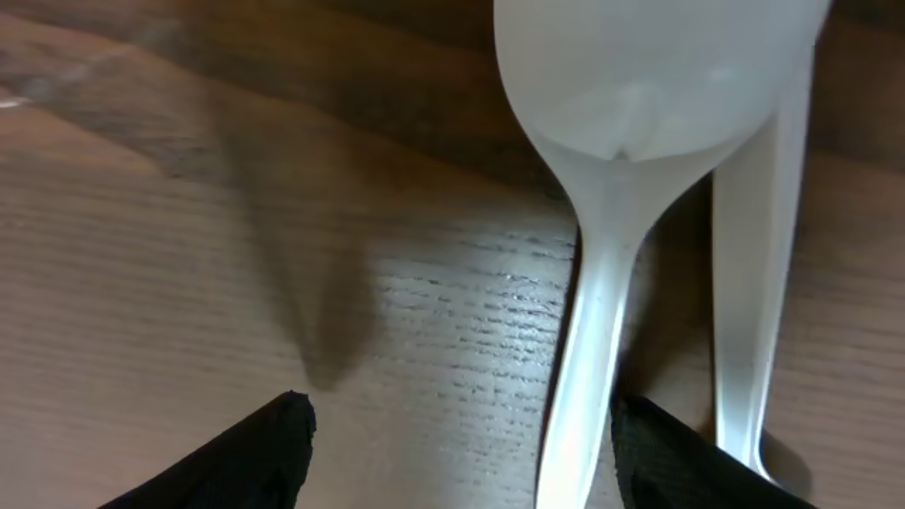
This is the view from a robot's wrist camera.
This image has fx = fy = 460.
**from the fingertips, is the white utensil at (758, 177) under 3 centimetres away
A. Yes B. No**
B. No

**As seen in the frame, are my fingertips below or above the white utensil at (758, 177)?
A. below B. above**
A. below

